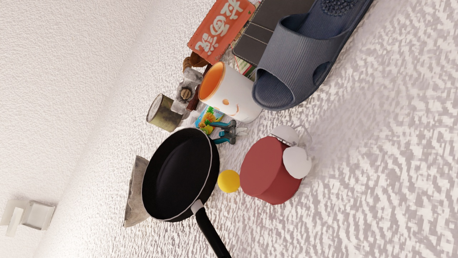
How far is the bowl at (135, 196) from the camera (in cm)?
82.6
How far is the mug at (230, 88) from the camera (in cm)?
62.8
